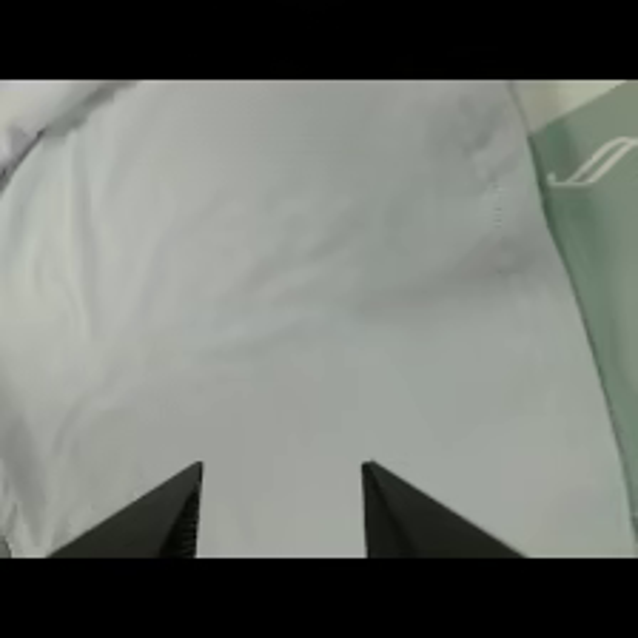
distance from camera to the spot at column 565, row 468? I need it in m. I'd estimate 0.243m.
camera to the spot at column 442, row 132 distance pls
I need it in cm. Looks like 24.5cm.
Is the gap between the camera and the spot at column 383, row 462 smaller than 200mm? no
